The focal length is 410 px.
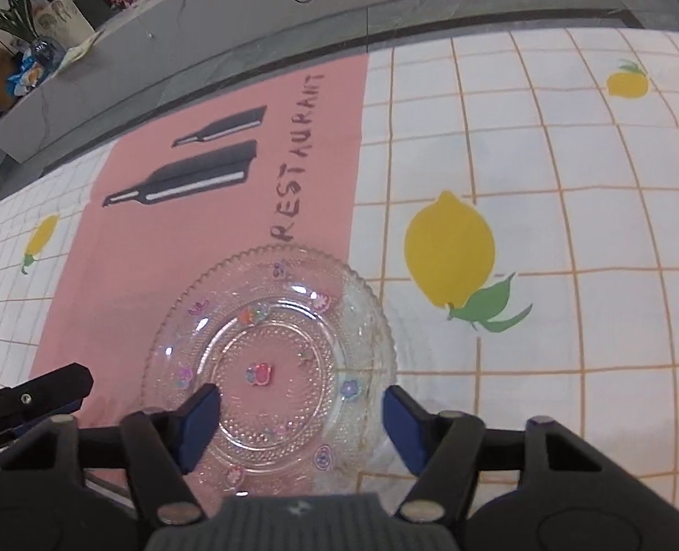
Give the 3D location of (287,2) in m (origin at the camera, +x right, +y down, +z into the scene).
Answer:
(-0.141, -0.854, 1.087)

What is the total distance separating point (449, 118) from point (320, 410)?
193mm

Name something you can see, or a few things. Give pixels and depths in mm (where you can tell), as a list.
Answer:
- worktop (586, 171): 199 mm
- pink mat (220, 210): 284 mm
- printed lemon (450, 249): 209 mm
- clear glass plate (270, 360)
- lemon-print cloth (558, 310): 176 mm

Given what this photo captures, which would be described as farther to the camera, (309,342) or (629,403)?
(309,342)

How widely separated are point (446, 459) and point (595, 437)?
0.12 m

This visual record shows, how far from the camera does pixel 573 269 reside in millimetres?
180

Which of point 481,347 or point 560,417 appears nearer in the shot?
point 560,417

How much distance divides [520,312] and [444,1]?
118.3cm

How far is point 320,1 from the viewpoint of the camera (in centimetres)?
109.1

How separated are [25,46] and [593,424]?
2.25 m

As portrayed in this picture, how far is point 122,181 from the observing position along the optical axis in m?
0.36

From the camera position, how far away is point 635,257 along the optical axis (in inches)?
6.70

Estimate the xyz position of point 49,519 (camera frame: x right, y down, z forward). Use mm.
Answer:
(-42, 36, 43)

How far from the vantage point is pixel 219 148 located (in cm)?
31.8

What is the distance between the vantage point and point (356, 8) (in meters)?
1.11

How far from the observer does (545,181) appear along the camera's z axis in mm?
206

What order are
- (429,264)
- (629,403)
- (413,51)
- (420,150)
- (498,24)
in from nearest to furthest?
(629,403) < (429,264) < (420,150) < (413,51) < (498,24)

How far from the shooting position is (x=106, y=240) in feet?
1.07
